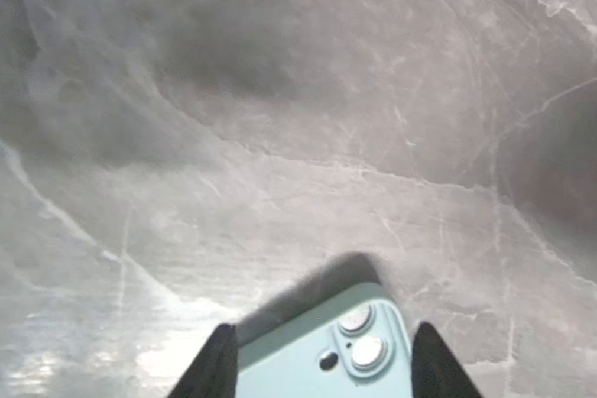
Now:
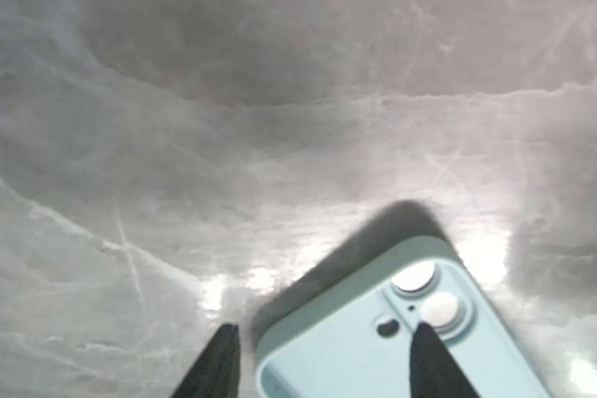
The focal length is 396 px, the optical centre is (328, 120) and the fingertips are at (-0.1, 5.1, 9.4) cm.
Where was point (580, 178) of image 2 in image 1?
[475, 254]
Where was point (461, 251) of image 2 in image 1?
[395, 299]
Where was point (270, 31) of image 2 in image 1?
[298, 102]
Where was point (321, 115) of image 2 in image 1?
[318, 173]
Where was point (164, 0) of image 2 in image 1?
[227, 60]
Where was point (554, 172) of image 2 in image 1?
[460, 247]
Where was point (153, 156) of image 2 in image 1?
[178, 180]
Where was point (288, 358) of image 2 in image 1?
[245, 383]
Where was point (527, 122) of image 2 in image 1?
[450, 206]
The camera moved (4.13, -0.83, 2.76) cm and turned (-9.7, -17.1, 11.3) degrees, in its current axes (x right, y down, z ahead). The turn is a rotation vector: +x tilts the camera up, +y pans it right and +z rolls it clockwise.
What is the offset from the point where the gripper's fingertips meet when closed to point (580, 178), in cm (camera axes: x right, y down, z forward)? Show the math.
Same point in image 1: (475, 254)
Lens distortion: small
With the camera's turn undone = (475, 254) rotated by (9.7, 17.1, -11.3) degrees = (643, 152)
Parallax in x = 643 - 580 = 63 px
Pixels from centre = 643 - 328 = 315 px
Depth = (focal length * move right - pixels from centre * move ahead) / parallax = (396 * 4.13 - 315 * 2.76) / 63 = (1635.48 - 869.4) / 63 = 766.08 / 63 = 12.2 cm
Right of the camera = (x - centre x) * depth / focal length = (580 - 328) * 12.2 / 396 = 7.8 cm
Down from the camera = (y - centre y) * depth / focal length = (178 - 120) * 12.2 / 396 = 1.8 cm
From the fingertips = (right, down, depth) - fingertips = (7.8, 1.8, 12.2) - (-0.1, 5.1, 9.4) = (7.9, -3.3, 2.8) cm
Between the fingers? no
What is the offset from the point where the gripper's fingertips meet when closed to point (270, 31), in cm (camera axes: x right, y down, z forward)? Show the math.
Same point in image 1: (298, 102)
Lens distortion: small
With the camera's turn undone = (298, 102) rotated by (9.7, 17.1, -11.3) degrees = (408, 27)
Parallax in x = 408 - 270 = 138 px
Pixels from centre = 408 - 328 = 80 px
Depth = (focal length * move right - pixels from centre * move ahead) / parallax = (396 * 4.13 - 80 * 2.76) / 138 = (1635.48 - 220.8) / 138 = 1414.68 / 138 = 10.3 cm
Right of the camera = (x - centre x) * depth / focal length = (270 - 328) * 10.3 / 396 = -1.5 cm
Down from the camera = (y - centre y) * depth / focal length = (31 - 120) * 10.3 / 396 = -2.3 cm
From the fingertips = (right, down, depth) - fingertips = (-1.5, -2.3, 10.3) - (-0.1, 5.1, 9.4) = (-1.4, -7.4, 0.9) cm
Between the fingers? no
